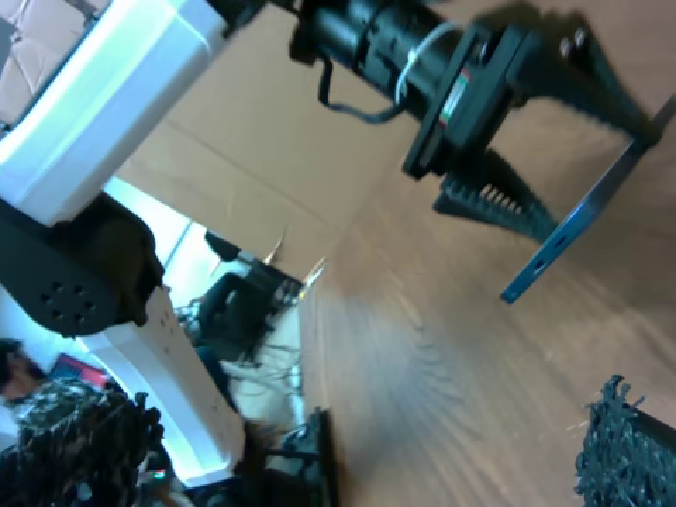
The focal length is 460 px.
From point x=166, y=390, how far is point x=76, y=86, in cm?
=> 25.5
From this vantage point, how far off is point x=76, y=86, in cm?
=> 27.4
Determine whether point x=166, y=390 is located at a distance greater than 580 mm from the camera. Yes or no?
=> No.
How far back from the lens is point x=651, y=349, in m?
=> 0.295
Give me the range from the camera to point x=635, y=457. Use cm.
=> 7.5
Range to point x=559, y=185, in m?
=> 0.460
